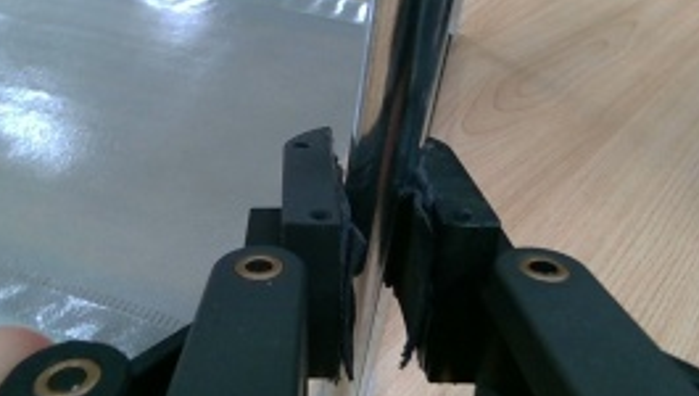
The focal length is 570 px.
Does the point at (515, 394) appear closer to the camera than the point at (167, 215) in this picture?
yep
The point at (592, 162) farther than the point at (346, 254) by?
about 16.8 centimeters
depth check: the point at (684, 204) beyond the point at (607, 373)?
yep
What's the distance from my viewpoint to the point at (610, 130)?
about 27.5 centimeters
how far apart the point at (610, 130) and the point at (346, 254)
about 22.9 centimeters
